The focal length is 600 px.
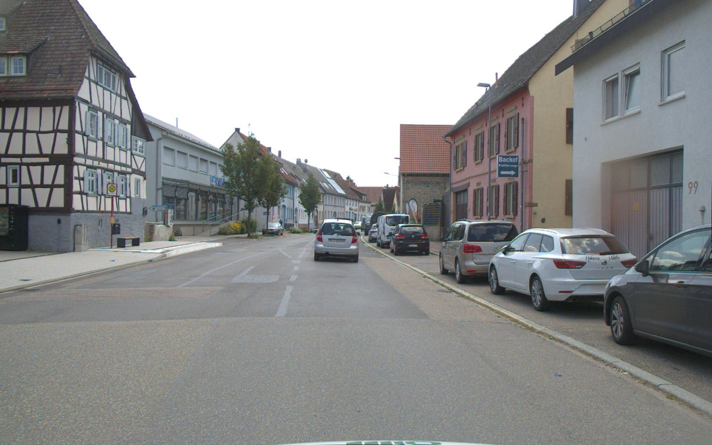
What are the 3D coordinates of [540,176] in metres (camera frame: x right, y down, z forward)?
(8.05, -1.82, 27.04)

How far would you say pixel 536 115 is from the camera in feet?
88.7

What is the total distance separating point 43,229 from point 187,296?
18.0m

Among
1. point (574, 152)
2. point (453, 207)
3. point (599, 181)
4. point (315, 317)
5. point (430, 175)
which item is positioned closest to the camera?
point (315, 317)

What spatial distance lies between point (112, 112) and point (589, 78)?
2304 centimetres

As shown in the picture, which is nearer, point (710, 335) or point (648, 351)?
point (710, 335)

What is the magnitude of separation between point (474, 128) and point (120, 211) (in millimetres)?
20711

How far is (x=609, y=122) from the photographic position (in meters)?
19.3

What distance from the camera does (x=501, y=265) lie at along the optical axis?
13.1 meters

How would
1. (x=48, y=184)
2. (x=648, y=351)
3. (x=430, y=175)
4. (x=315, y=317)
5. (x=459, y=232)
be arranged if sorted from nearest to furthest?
(x=648, y=351)
(x=315, y=317)
(x=459, y=232)
(x=48, y=184)
(x=430, y=175)

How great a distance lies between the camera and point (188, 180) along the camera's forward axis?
177ft

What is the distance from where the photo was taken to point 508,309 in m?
10.8

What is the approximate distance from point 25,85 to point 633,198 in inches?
1010

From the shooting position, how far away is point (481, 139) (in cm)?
3446

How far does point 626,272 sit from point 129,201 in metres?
30.5

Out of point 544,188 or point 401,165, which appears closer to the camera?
point 544,188

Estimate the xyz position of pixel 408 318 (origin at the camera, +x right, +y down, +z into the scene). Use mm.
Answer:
(733, 1510, 9518)

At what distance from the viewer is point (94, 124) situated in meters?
28.7

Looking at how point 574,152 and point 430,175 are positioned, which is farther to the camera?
point 430,175

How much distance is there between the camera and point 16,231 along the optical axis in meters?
25.7

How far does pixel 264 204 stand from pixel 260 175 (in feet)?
30.4

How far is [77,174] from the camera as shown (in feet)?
87.9

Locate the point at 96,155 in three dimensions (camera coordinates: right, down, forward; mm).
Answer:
(-12748, -2885, 28813)
